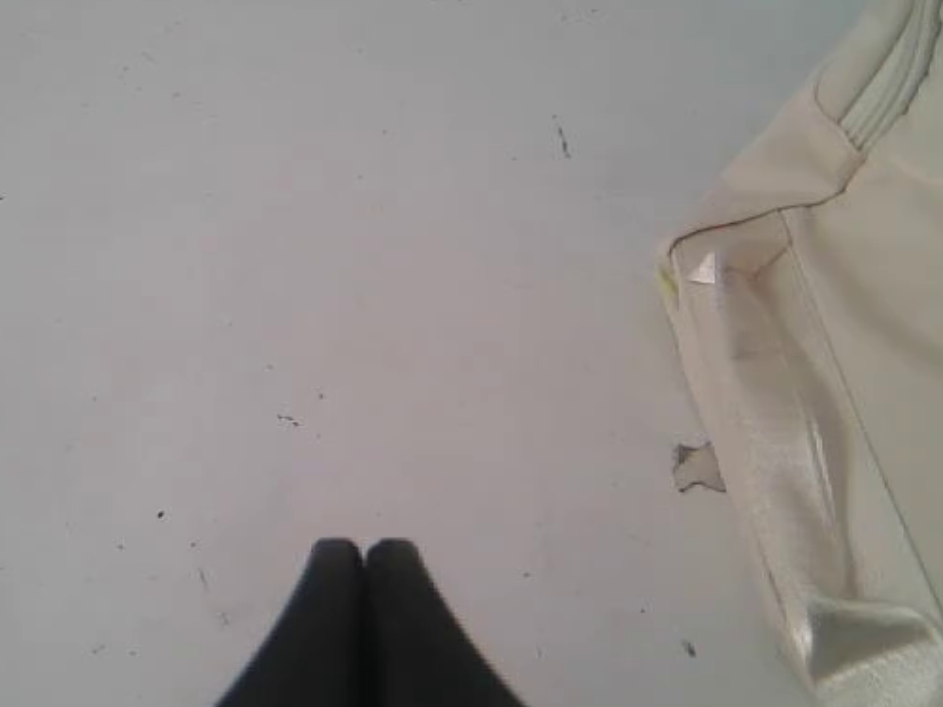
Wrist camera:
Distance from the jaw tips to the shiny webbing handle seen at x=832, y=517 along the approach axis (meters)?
0.114 meters
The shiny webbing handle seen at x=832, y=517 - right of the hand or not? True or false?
true
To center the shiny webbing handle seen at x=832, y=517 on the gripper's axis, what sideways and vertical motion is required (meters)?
right 0.124 meters / down 0.053 meters
